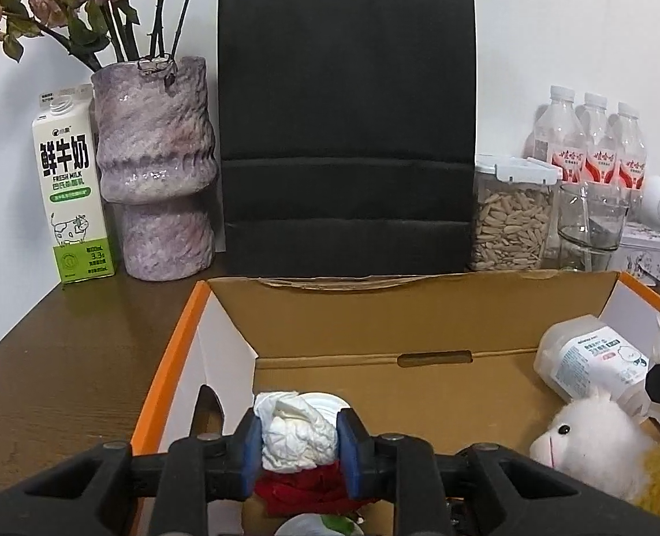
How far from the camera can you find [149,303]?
403 mm

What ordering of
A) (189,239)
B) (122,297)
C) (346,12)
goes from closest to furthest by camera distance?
1. (346,12)
2. (122,297)
3. (189,239)

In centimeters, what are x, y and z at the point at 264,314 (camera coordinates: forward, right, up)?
(28.6, -4.4, -3.1)

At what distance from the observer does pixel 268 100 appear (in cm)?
39.2

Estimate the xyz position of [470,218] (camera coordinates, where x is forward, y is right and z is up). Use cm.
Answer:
(43.3, 14.6, 5.4)

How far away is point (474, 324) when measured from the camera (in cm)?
30.4

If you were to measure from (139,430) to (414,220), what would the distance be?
0.35 meters

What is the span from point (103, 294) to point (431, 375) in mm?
349

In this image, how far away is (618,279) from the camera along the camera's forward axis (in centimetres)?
29.8

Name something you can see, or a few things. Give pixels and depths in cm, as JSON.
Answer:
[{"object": "plush sheep", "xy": [589, 445], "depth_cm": 16.8}, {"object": "milk carton", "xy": [73, 196], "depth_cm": 42.3}, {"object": "black paper bag", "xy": [346, 121], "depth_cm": 40.2}, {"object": "crumpled white tissue", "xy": [295, 431], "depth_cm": 13.4}, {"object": "open cardboard box", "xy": [168, 380], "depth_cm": 17.5}]

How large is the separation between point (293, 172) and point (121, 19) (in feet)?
0.79

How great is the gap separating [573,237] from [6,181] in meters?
0.76

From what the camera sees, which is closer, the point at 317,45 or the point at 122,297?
the point at 317,45

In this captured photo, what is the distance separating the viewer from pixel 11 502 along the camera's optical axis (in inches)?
2.09

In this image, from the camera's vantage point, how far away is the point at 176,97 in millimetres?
384

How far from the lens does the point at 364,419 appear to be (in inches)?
9.92

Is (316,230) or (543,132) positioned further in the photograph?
(543,132)

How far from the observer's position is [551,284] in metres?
0.30
